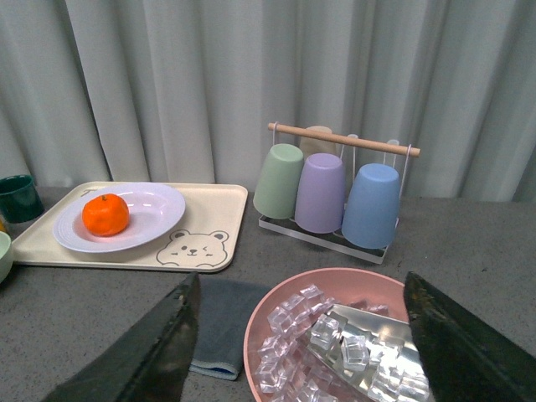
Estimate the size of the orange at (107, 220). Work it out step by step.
Physical size ≈ 7.2 cm
Edges: (99, 196), (112, 235)
Apparent size = √((112 − 99)² + (235 − 196)²) = 41 px
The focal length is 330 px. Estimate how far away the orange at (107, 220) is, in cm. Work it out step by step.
Distance from the camera = focal length × physical size / apparent size = 330 × 7.2 / 41 = 58.0 cm
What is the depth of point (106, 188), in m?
0.716
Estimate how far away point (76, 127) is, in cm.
67.6
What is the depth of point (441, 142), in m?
0.684
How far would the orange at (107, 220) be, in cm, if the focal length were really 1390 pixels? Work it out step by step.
Distance from the camera = focal length × physical size / apparent size = 1390 × 7.2 / 41 = 244.1 cm
